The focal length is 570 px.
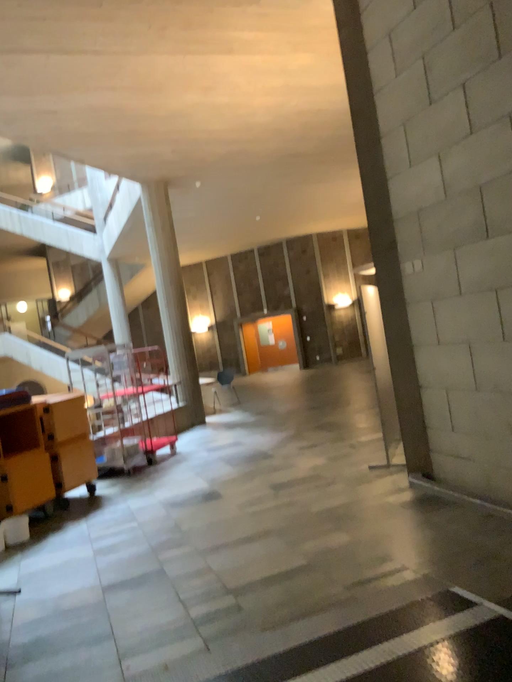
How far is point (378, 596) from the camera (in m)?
3.29

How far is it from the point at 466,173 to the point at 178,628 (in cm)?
373

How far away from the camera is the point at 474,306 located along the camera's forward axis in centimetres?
449

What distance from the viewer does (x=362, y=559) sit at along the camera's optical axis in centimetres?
384

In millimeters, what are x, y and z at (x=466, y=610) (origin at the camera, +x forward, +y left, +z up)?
(2971, -1087, -1407)

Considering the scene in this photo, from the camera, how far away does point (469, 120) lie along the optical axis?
4.23 metres

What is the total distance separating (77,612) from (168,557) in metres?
0.87

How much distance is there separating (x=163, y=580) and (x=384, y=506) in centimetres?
191

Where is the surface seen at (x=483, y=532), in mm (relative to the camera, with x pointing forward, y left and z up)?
(3955, -1558, -1339)

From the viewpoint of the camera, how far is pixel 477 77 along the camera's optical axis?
4098 mm

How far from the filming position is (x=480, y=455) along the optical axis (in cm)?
459

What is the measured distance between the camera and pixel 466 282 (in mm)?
4531

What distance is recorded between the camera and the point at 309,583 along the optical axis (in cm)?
362

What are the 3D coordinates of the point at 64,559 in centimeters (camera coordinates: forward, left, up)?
(477, 161, -184)

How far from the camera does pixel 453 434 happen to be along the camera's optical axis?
4.89 meters
